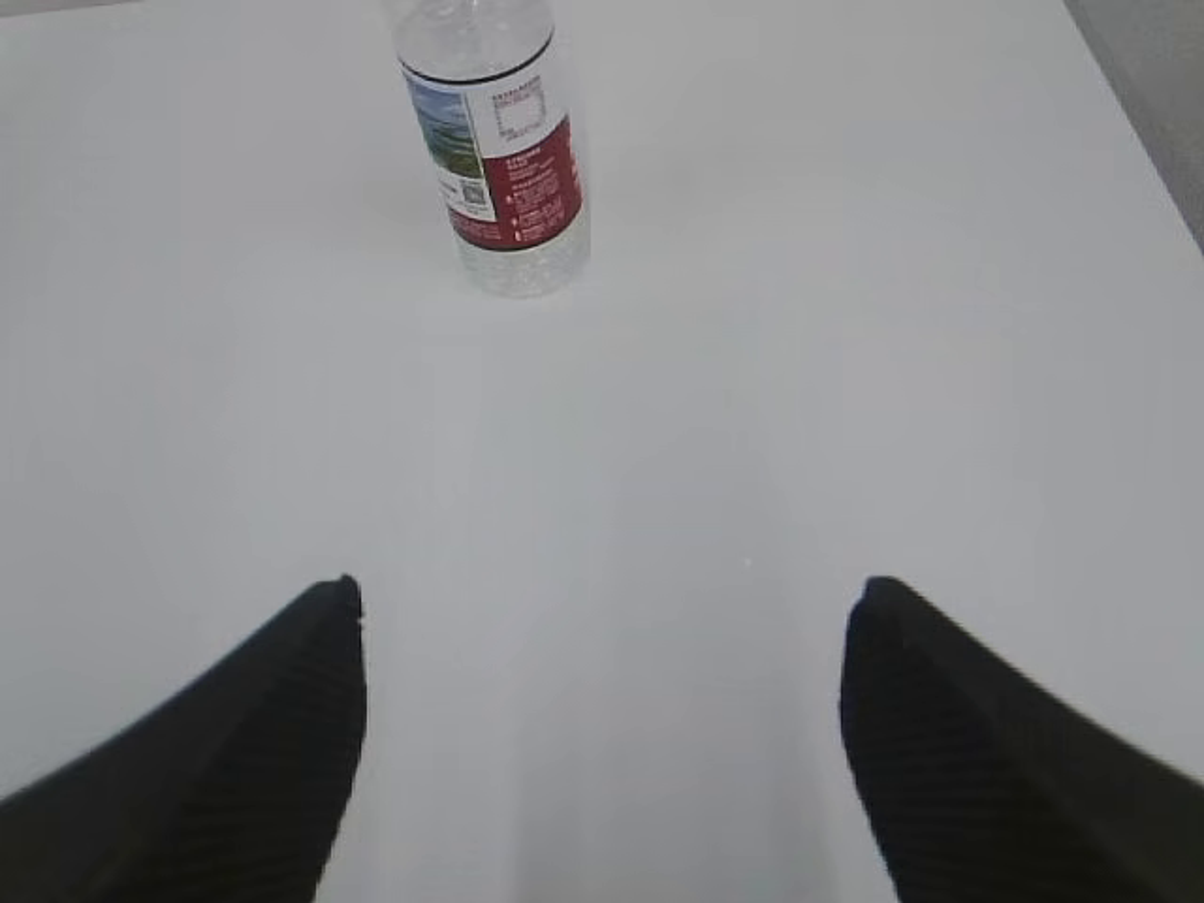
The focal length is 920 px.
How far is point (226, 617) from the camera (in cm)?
36.5
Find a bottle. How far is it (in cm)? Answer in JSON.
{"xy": [478, 57], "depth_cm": 34.0}
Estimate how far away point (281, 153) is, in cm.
52.1
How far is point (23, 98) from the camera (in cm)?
56.7
